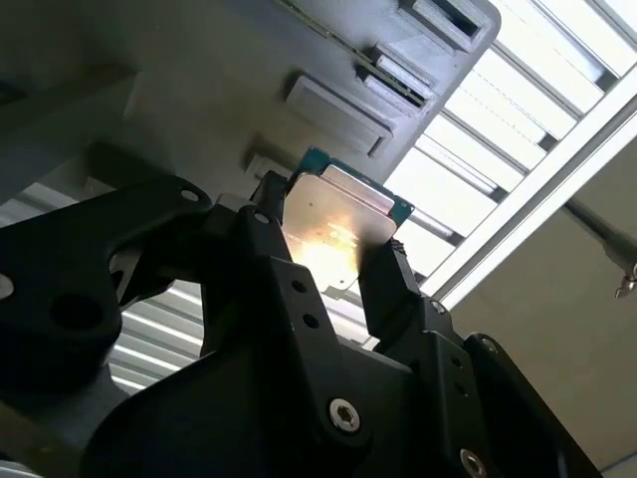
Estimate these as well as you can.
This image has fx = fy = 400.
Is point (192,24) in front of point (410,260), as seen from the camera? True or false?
true
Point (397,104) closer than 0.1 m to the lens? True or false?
false
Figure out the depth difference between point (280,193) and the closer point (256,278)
about 0.044 m
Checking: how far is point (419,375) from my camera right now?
about 0.090 m
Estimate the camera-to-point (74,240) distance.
about 0.073 m
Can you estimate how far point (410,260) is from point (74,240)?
about 0.232 m
